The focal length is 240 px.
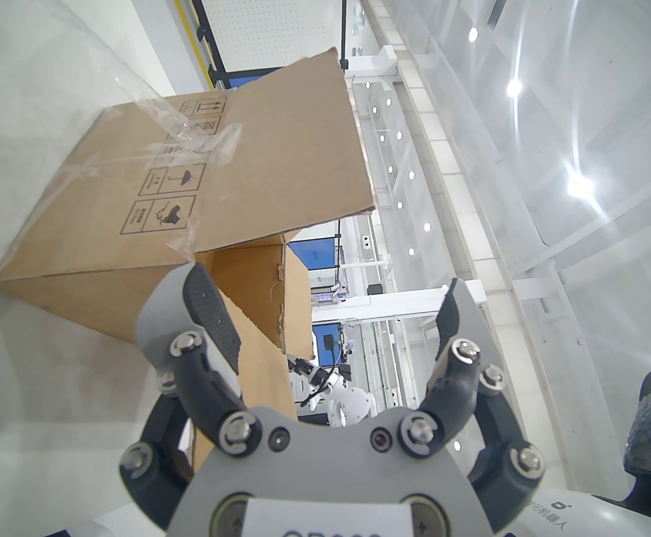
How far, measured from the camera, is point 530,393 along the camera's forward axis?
5.611 meters

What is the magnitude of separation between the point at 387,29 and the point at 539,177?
309.07 inches

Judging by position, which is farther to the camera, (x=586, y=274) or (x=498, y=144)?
(x=498, y=144)

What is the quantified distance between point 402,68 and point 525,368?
32.638 feet

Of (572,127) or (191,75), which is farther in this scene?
(572,127)

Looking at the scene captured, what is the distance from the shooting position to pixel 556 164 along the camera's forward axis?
16.529 feet

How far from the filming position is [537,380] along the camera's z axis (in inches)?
224.22

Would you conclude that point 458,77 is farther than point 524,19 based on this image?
Yes

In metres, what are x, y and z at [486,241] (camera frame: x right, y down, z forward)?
(4.311, -0.734, 6.711)

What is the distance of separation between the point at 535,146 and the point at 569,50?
1.992 m

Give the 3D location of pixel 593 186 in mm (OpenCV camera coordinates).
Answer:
(5304, -1663, 4496)

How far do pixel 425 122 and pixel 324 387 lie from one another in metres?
9.059

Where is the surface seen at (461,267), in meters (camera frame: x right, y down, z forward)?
(3.827, -0.008, 7.150)

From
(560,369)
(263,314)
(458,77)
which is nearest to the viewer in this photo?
(263,314)

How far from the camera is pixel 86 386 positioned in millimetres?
220

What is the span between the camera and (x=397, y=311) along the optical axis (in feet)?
22.694

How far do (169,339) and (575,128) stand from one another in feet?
24.224

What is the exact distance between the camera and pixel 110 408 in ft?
0.792

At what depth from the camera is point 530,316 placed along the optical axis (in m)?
6.157

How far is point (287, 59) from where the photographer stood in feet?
6.330

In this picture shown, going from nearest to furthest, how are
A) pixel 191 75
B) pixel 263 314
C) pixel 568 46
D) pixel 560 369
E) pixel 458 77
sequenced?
pixel 263 314 → pixel 191 75 → pixel 568 46 → pixel 560 369 → pixel 458 77

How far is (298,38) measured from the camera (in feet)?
5.899

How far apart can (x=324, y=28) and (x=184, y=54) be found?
1.031 meters
